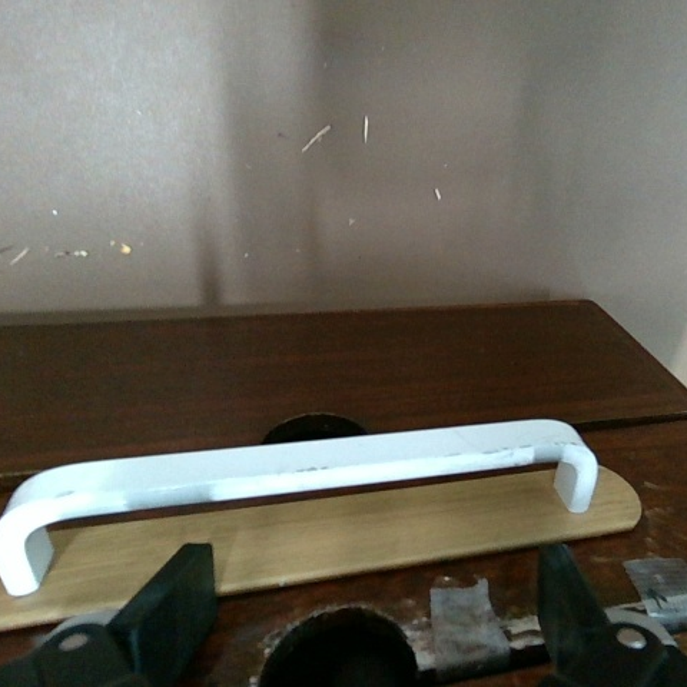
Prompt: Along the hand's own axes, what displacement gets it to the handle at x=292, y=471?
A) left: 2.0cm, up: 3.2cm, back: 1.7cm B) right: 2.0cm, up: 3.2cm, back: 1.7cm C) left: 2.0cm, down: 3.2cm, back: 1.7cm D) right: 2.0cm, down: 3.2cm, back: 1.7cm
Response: A

